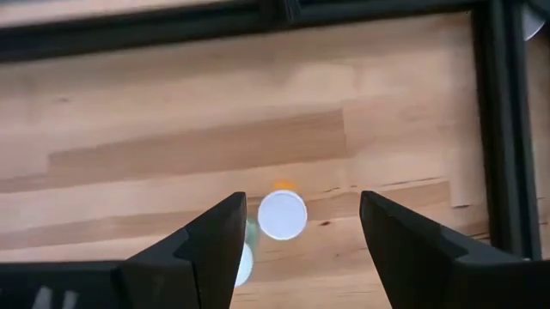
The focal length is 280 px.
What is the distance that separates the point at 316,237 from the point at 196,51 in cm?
16.9

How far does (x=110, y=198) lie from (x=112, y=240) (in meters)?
0.03

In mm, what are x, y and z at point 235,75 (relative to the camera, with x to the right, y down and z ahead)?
(-34, -60, 212)

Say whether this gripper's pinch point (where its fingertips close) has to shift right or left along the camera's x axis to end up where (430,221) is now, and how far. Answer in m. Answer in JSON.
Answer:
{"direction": "right", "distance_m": 0.031}

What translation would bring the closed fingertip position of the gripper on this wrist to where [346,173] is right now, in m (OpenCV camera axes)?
(0.040, -0.004, 0.103)

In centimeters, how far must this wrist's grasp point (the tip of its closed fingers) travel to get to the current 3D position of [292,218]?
4.1

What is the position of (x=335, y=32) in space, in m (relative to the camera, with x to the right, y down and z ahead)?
(0.042, -0.093, 0.211)

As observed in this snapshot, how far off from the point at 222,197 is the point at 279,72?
0.11 meters

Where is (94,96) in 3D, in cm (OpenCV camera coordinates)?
(-14.4, -4.5, 21.3)

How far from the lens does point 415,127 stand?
8.30 inches

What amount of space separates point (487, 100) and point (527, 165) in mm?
52

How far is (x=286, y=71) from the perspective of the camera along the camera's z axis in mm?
211

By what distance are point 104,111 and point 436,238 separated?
0.23 m

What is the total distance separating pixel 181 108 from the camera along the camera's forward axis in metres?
0.21

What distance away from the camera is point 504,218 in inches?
7.82

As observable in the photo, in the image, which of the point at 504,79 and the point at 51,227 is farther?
the point at 51,227

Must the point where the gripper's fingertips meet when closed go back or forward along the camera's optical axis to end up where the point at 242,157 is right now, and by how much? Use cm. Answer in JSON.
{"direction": "forward", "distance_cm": 10.4}

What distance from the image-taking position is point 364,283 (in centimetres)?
21.4

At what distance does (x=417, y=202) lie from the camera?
21.2 centimetres

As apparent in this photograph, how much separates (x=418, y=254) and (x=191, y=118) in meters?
0.18

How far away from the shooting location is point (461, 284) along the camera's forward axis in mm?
55

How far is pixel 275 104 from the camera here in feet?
0.69

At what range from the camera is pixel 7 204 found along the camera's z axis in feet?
0.71
